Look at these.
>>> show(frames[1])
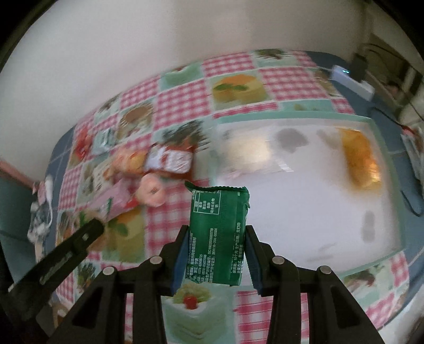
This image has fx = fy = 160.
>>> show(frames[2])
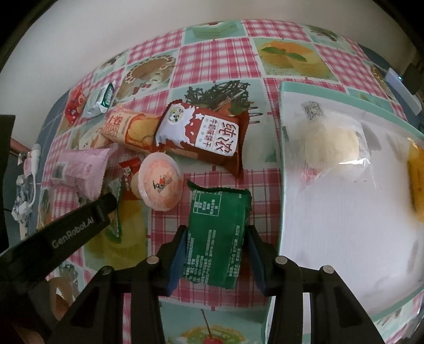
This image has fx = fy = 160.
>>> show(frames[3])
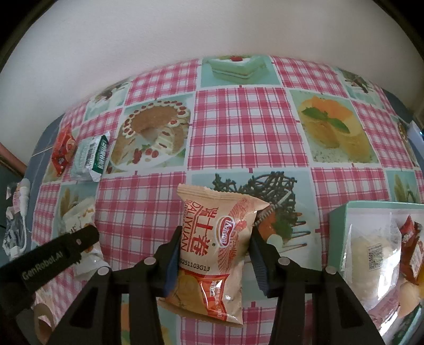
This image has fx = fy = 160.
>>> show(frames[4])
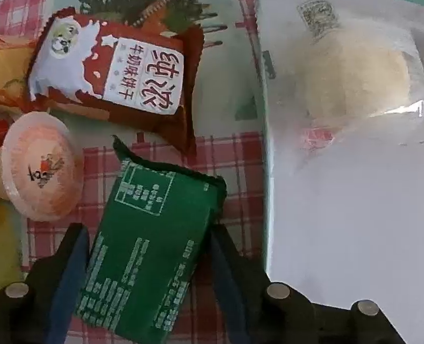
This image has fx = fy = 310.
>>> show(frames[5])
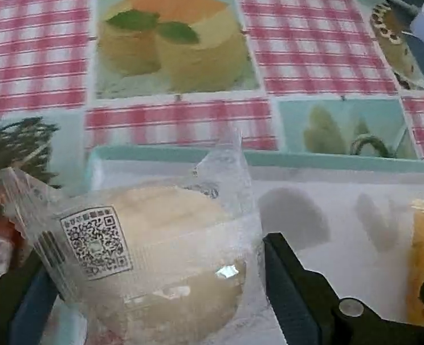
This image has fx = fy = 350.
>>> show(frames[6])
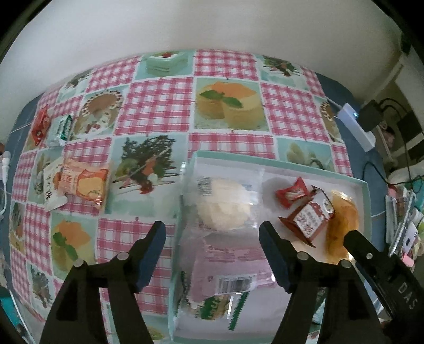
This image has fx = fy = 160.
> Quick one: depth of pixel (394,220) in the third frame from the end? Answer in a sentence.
The range from the camera to pixel (394,220) in the third frame from the end is 13.6 centimeters.
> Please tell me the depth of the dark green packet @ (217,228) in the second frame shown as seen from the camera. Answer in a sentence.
From the look of it, the dark green packet @ (217,228) in the second frame shown is 10.6 centimeters from the camera.
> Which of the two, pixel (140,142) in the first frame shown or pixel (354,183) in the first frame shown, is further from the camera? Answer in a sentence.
Measured from the camera, the farther of pixel (140,142) in the first frame shown and pixel (354,183) in the first frame shown is pixel (140,142) in the first frame shown.
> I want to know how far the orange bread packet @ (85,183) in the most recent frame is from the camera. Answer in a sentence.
From the look of it, the orange bread packet @ (85,183) in the most recent frame is 15.7 centimeters from the camera.
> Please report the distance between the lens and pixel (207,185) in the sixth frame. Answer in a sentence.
Pixel (207,185) in the sixth frame has a depth from the camera of 14.6 centimeters.
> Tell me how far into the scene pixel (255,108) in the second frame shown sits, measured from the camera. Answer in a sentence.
From where the picture was taken, pixel (255,108) in the second frame shown is about 15.3 centimeters away.
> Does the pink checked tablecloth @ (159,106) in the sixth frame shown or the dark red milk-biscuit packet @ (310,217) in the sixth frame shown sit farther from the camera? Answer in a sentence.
Ranking the pink checked tablecloth @ (159,106) in the sixth frame shown and the dark red milk-biscuit packet @ (310,217) in the sixth frame shown by depth, the farther comes out as the pink checked tablecloth.
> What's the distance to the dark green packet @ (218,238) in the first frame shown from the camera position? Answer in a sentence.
From the look of it, the dark green packet @ (218,238) in the first frame shown is 10.5 centimeters from the camera.
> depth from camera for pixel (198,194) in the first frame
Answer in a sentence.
The distance between the lens and pixel (198,194) in the first frame is 11.4 centimeters.
